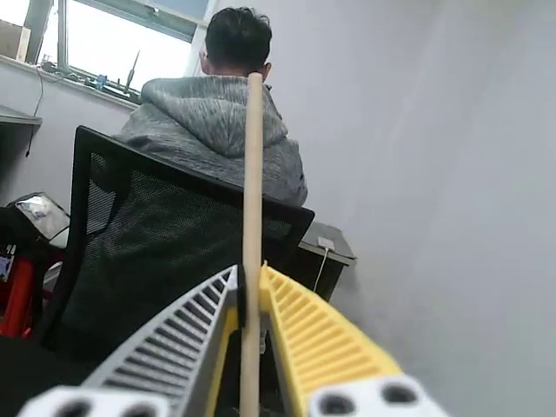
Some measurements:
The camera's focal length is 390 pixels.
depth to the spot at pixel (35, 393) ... 39 cm
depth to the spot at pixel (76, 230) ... 74 cm
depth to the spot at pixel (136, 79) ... 214 cm
